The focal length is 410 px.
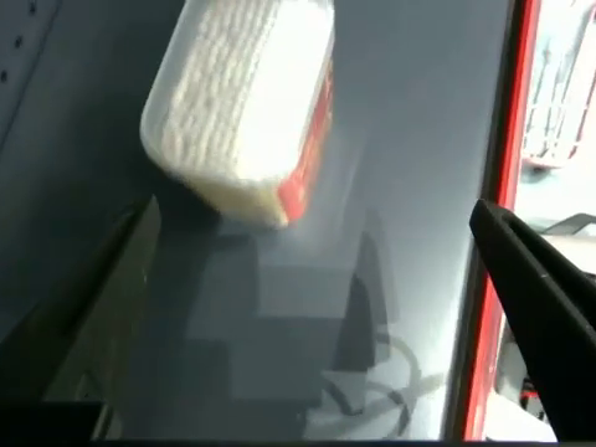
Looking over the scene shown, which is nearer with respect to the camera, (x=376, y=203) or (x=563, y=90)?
(x=376, y=203)

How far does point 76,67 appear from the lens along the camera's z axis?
0.28m

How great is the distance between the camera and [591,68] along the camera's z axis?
121.3cm

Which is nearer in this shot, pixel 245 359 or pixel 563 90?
pixel 245 359

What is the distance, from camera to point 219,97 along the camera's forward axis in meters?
0.15

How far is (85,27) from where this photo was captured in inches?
11.28

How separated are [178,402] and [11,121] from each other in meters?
0.22

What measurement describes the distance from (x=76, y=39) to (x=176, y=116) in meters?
0.20

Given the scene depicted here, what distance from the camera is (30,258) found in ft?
0.78

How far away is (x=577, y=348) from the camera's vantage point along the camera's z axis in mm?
82

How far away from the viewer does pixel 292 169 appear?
15.3cm

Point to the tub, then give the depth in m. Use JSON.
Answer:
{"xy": [245, 118], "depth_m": 0.148}

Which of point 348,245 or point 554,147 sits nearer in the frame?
point 348,245

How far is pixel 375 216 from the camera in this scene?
215 mm

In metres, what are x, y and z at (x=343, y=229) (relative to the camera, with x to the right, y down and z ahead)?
(0.024, 0.003, 0.216)

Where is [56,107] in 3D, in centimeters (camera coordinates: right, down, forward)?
(-16.1, -7.8, 26.9)

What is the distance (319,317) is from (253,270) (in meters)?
0.04

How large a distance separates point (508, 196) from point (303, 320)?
12.6 cm
